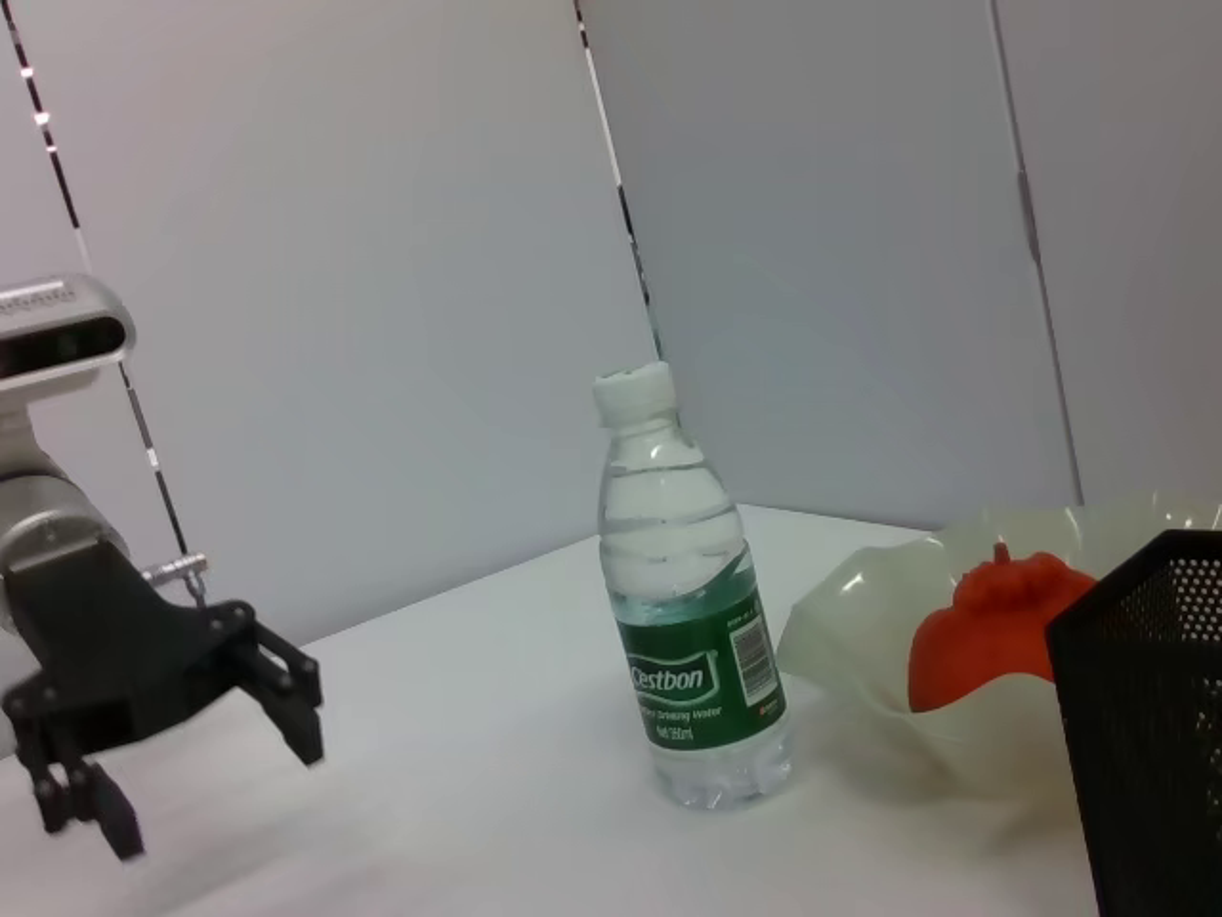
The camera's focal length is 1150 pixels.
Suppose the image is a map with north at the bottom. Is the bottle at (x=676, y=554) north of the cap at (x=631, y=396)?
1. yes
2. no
1
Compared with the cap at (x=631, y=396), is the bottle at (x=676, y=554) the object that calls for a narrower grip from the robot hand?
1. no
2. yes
1
